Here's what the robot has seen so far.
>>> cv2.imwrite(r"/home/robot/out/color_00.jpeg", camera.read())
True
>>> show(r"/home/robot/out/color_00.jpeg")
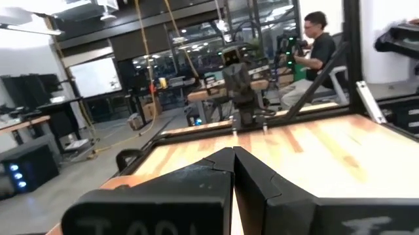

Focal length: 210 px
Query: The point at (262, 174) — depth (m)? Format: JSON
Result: {"answer_m": 0.07}
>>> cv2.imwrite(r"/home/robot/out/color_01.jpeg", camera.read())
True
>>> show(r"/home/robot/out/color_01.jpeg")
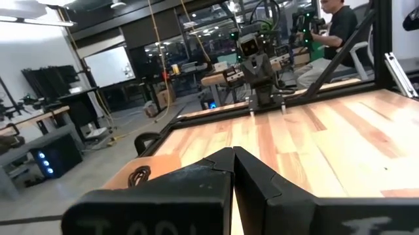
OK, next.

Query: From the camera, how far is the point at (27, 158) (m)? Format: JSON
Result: {"answer_m": 3.14}
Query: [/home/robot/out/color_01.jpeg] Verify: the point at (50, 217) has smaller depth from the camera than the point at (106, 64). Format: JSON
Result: {"answer": true}
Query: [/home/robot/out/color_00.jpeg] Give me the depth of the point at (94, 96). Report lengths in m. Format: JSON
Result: {"answer_m": 4.58}
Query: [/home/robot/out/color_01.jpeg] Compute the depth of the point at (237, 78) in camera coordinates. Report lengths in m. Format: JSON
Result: {"answer_m": 0.59}
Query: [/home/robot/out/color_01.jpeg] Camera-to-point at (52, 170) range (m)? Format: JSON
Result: {"answer_m": 3.02}
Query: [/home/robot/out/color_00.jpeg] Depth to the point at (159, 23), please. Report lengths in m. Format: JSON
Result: {"answer_m": 4.61}
